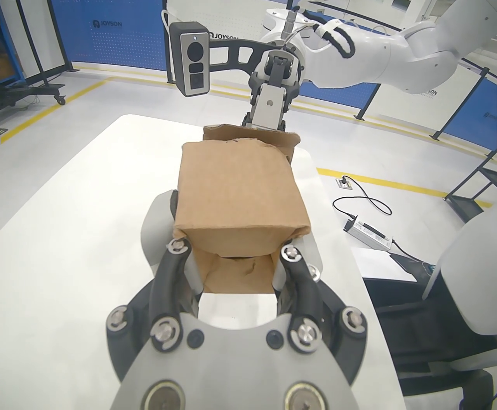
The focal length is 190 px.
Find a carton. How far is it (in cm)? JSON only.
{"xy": [240, 204], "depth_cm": 9.9}
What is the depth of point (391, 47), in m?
0.241
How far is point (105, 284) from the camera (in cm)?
23.6
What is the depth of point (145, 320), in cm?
7.3
